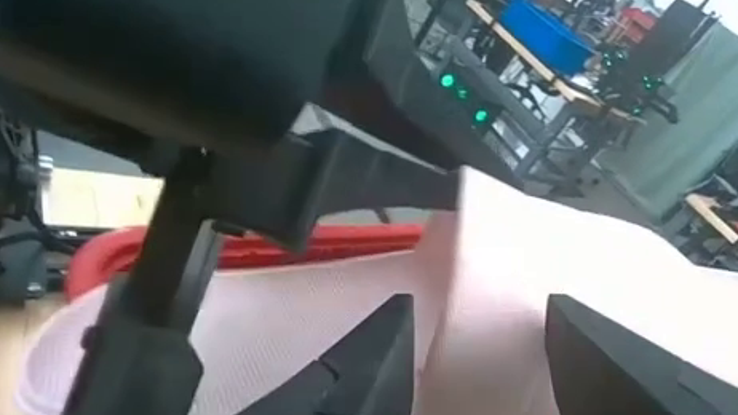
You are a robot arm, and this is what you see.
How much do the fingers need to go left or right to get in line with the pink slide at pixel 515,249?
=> Right 1.4 centimetres.
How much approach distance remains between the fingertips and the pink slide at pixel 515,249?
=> 3.1 centimetres.
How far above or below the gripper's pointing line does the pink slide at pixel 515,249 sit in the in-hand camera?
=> Up 0.5 centimetres.
